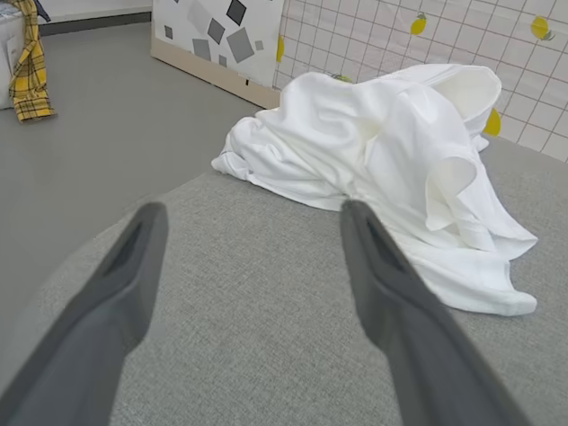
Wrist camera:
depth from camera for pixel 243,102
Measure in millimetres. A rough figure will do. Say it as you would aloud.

one thousand three hundred fifty millimetres

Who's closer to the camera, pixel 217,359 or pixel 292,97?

pixel 217,359

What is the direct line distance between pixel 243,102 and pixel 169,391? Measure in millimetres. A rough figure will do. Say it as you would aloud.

one thousand two hundred twelve millimetres

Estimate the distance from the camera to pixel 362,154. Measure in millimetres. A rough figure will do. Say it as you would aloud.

three hundred nine millimetres

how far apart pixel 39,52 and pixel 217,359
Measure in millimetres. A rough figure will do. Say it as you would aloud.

one thousand one hundred thirty-one millimetres

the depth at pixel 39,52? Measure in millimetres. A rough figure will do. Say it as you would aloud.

one thousand sixty millimetres

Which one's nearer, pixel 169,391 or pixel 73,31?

pixel 169,391

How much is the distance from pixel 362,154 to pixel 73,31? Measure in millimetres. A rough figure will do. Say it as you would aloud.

one thousand seven hundred seventy-three millimetres

